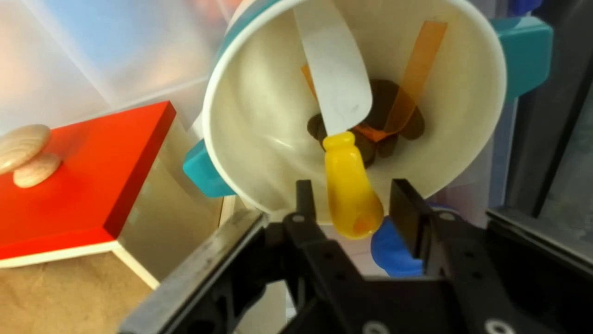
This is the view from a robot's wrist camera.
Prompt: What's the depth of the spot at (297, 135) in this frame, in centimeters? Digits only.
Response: 21.7

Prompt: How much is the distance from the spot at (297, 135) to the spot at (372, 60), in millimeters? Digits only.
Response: 65

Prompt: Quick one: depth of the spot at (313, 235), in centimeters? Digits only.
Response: 11.5

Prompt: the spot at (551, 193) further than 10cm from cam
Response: Yes.

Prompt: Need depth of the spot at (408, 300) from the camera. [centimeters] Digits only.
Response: 8.4

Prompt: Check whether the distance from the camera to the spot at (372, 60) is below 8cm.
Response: No.

